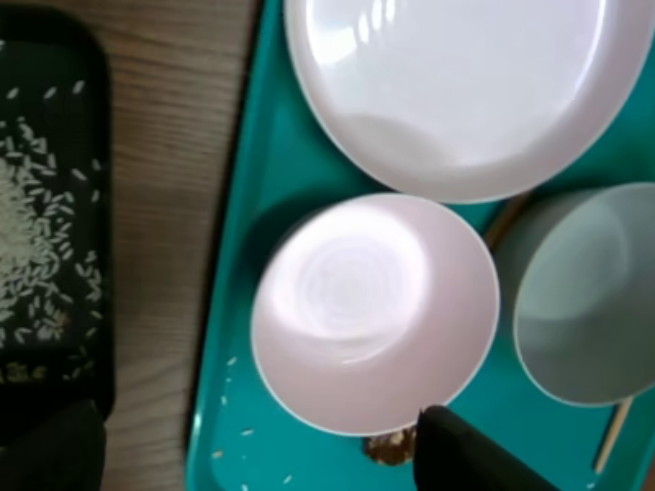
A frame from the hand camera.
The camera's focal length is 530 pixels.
[request] How far back from the lens is pixel (192, 81) in centimeters? Just the number.
[reply] 24.2
[request] Q: distance between pixel (498, 185) and pixel (416, 12) in centimeters? Just the number.
[reply] 9.6
[request] Is pixel (341, 56) or is pixel (31, 61) the farther one from the camera?
[reply] pixel (341, 56)
[request] Give me the range from the camera to pixel (498, 185). Give it in centimeters. Just the number.
[reply] 28.6
